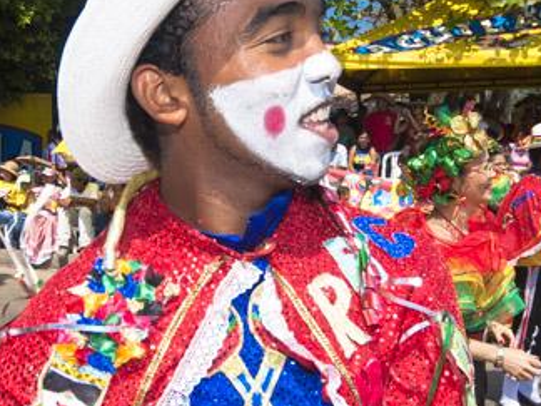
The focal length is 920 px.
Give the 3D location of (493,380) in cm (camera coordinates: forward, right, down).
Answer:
(734, 174, 140)

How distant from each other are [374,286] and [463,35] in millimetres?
14470

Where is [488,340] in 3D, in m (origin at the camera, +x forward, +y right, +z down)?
(5.75, 1.33, 0.85)

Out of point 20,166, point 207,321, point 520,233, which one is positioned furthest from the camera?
point 20,166

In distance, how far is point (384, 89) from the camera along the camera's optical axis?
17.8 m

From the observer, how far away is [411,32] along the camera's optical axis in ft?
52.2

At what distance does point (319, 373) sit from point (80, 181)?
8.50 meters

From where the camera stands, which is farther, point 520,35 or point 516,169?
point 520,35

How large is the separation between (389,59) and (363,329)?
13.6 metres

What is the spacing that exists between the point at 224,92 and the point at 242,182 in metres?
0.17

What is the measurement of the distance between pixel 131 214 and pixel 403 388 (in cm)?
61

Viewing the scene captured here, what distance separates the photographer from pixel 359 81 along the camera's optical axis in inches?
681

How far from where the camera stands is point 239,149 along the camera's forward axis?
1.64 meters

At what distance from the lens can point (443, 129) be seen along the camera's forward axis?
4.61 meters

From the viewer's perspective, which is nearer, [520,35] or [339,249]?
[339,249]

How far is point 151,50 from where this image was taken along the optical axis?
1.72m

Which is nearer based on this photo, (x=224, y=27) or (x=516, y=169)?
(x=224, y=27)

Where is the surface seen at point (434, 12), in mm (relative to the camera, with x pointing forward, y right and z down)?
(16613, 2841, -3317)

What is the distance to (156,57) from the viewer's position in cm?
171

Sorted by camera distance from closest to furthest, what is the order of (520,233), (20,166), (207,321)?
1. (207,321)
2. (520,233)
3. (20,166)

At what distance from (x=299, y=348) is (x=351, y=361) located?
3.8 inches

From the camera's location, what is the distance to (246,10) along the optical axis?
1.65m

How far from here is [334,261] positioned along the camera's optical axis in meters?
1.72
